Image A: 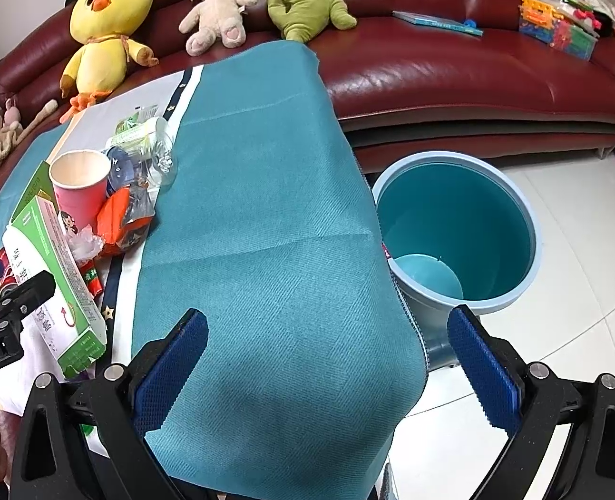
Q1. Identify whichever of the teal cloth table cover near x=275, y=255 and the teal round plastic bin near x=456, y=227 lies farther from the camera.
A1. The teal round plastic bin

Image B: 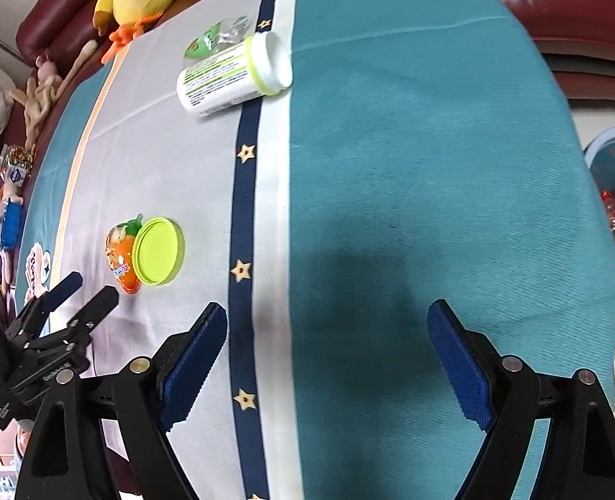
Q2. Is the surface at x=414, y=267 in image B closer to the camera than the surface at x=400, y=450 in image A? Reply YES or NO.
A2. YES

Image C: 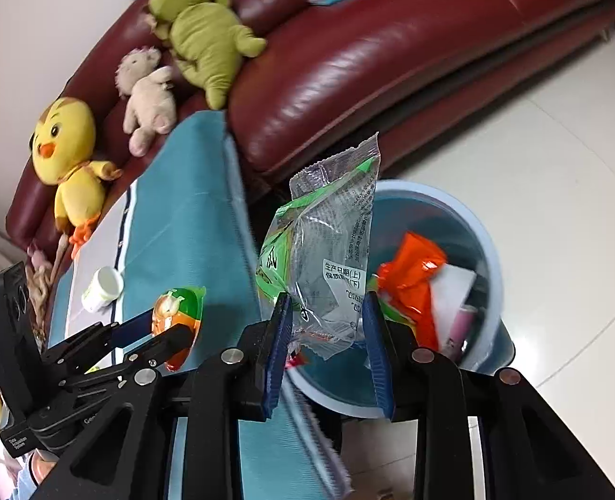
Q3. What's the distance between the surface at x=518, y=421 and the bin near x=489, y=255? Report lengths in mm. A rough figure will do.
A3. Approx. 199 mm

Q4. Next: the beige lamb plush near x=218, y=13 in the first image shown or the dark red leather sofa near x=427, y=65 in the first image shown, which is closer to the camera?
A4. The dark red leather sofa

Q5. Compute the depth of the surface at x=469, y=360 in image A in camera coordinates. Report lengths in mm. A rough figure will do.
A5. Approx. 85 mm

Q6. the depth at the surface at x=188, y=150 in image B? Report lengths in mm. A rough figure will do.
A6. Approx. 241 mm

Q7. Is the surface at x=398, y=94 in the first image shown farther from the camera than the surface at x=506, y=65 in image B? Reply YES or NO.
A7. YES

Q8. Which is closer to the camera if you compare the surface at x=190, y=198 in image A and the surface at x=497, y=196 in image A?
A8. The surface at x=190, y=198 in image A

